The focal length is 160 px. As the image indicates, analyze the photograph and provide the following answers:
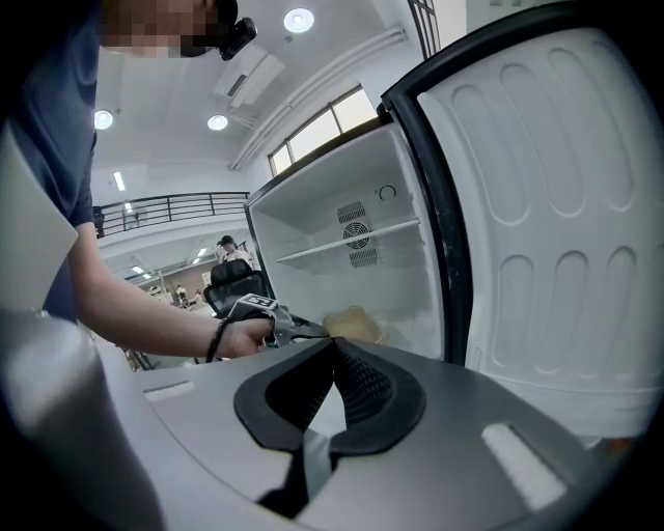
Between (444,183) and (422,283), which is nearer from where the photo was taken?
(444,183)

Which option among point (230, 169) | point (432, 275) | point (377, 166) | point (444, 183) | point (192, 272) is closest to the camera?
point (444, 183)

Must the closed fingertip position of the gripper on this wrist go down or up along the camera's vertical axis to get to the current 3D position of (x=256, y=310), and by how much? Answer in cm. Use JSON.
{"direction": "down", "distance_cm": 2.7}

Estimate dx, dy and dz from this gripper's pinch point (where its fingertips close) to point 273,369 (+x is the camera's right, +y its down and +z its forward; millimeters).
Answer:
(-22, -2, -42)

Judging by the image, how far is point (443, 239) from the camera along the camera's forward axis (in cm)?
15.1

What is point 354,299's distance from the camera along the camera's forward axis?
20.68 inches

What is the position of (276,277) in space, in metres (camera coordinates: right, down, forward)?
(-0.155, 0.037, 0.408)

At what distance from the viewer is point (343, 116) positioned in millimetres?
2632

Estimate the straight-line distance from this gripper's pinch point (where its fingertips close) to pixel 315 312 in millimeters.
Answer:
432

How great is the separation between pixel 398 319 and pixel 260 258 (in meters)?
0.406

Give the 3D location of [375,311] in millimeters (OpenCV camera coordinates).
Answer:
(133, 157, 493)

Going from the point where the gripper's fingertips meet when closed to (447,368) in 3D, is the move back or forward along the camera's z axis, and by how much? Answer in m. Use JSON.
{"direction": "back", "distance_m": 0.049}

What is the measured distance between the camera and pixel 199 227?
3.409 meters

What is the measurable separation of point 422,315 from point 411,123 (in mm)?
415

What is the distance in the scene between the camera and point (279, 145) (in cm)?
371.7

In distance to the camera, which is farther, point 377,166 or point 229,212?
point 229,212

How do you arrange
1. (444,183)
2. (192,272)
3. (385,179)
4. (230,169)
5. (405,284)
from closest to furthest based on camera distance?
(444,183) → (385,179) → (405,284) → (230,169) → (192,272)

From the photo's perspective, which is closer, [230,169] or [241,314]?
[241,314]

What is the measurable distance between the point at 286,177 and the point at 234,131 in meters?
5.352

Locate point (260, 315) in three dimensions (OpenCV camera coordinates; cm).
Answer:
(-12.5, 8.9, 24.8)

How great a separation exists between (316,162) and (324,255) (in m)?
0.329

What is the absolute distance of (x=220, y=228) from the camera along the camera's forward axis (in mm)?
3844

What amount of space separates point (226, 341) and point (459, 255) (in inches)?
12.63

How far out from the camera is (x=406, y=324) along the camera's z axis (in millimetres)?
381

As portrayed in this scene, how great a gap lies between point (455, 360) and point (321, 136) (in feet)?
13.910

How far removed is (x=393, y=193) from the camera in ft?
1.262

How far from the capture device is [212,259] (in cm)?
496.2
